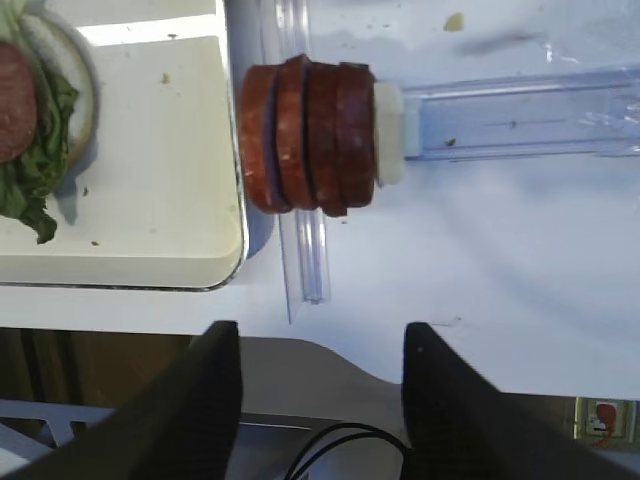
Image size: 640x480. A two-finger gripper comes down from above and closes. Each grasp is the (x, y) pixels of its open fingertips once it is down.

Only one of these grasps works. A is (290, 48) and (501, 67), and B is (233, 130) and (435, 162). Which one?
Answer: B

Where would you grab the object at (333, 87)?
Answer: [[236, 100], [424, 167]]

